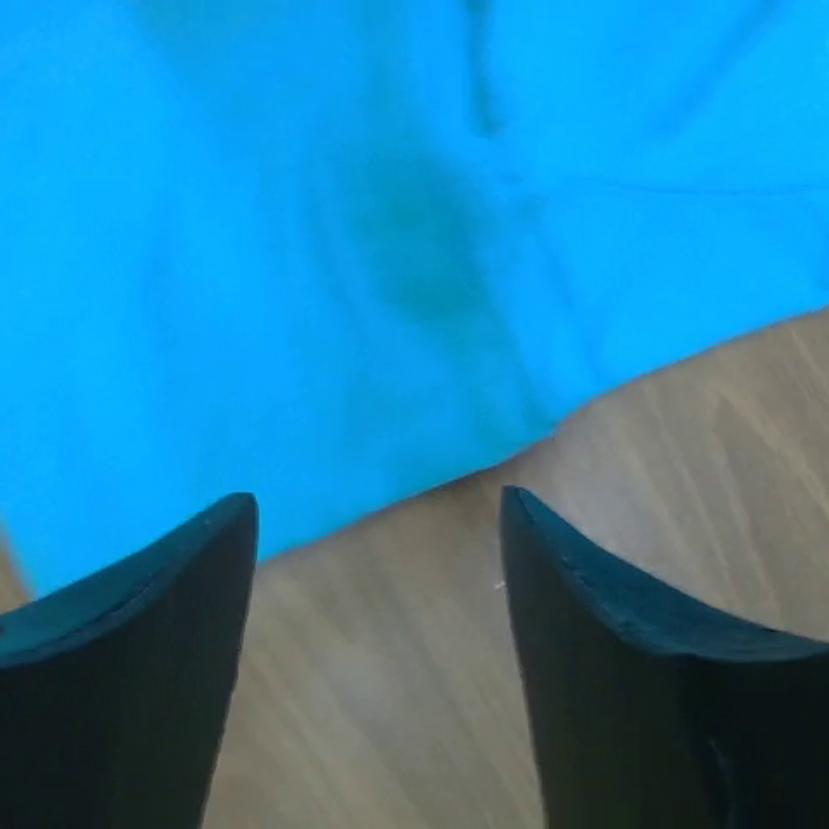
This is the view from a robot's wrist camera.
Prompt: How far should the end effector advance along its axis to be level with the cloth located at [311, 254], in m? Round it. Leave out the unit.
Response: 0.09

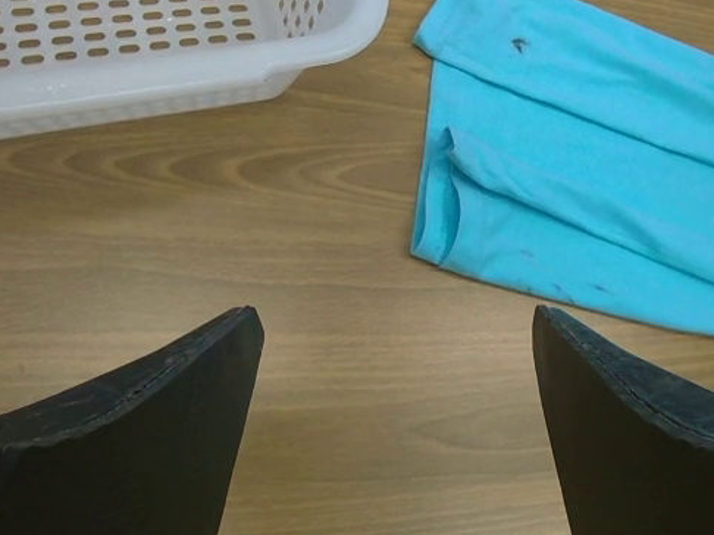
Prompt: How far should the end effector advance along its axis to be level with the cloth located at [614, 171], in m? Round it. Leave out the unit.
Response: 0.21

